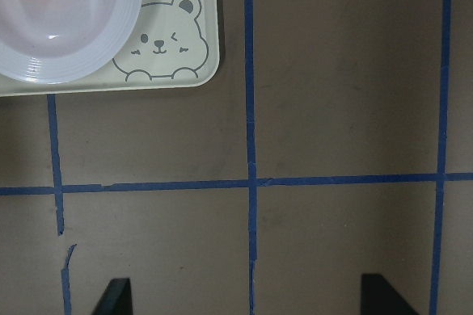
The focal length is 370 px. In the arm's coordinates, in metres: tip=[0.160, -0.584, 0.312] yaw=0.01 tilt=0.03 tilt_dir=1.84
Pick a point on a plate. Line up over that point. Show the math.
Plate: at (77, 35)
Where the gripper would land: (228, 179)
Error right in the image: about -0.179 m
Error up in the image: about 0.179 m
Image right, in the arm's axes = (cos(yaw), sin(yaw)) = (cos(0.01), sin(0.01)) = (1.000, 0.010)
Image up, in the arm's axes = (-sin(yaw), cos(yaw)) = (-0.010, 1.000)
Move = error right * image right + error up * image up = -0.179 * (1.000, 0.010) + 0.179 * (-0.010, 1.000) = (-0.181, 0.177) m
New position = tip + move = (0.160, -0.584) + (-0.181, 0.177) = (-0.021, -0.407) m
Distance to move = sqrt((-0.181)^2 + 0.177^2) = 0.253 m
Lined up before the move (within 0.02 m)? 0.253 >= 0.02, so no
